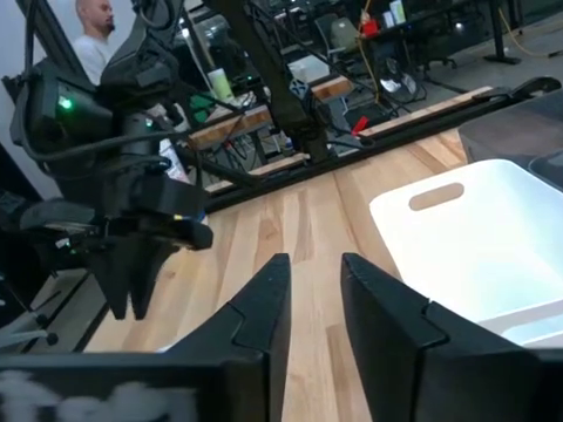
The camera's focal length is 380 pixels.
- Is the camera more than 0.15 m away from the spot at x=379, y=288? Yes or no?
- No.
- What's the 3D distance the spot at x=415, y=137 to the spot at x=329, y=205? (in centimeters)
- Looks like 25 cm.
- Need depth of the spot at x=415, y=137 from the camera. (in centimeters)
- Around 71 cm.
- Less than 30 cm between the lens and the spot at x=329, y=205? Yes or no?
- No.
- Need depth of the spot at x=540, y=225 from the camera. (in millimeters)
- The camera is 318 mm from the spot at x=540, y=225.
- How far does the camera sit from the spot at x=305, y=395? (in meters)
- Its depth is about 0.31 m.
